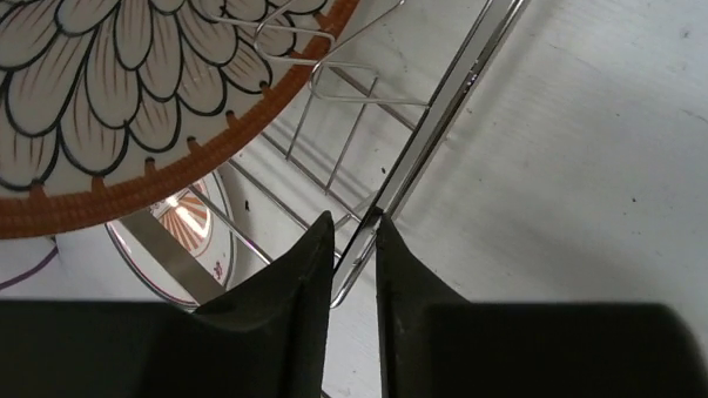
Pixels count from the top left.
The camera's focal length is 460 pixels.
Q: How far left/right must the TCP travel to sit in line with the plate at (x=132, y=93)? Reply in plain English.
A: From here, 8.5 centimeters left.
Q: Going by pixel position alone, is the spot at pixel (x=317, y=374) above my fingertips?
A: No.
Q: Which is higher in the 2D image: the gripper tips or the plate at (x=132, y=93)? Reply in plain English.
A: In the 2D image, the plate at (x=132, y=93) appears higher than the gripper tips.
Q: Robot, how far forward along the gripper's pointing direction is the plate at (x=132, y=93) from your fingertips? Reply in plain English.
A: Approximately 4.8 centimeters.
